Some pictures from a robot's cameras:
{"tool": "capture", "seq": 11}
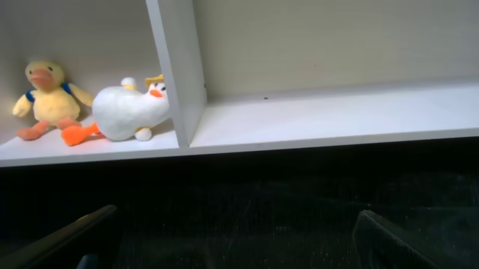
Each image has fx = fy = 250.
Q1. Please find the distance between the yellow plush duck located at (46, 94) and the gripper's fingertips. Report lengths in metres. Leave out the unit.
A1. 0.447

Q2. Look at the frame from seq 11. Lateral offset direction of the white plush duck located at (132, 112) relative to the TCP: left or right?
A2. left

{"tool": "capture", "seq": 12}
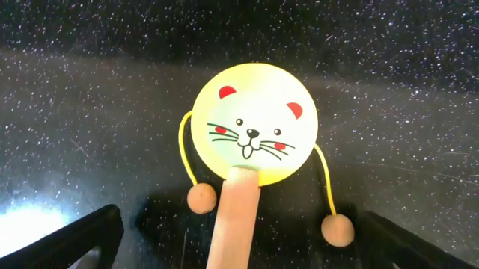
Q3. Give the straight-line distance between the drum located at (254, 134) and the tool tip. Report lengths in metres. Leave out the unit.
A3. 0.032

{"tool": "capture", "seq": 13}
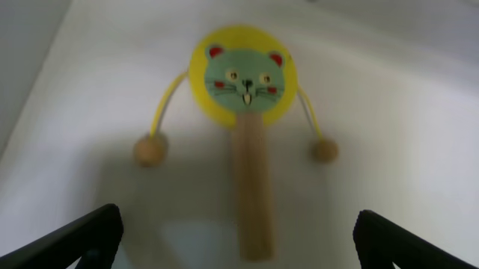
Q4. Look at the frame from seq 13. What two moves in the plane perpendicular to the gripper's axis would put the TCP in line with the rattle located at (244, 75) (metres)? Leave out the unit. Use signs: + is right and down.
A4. (0.001, -0.044)

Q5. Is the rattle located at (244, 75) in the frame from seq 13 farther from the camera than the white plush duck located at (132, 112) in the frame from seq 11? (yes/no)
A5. No

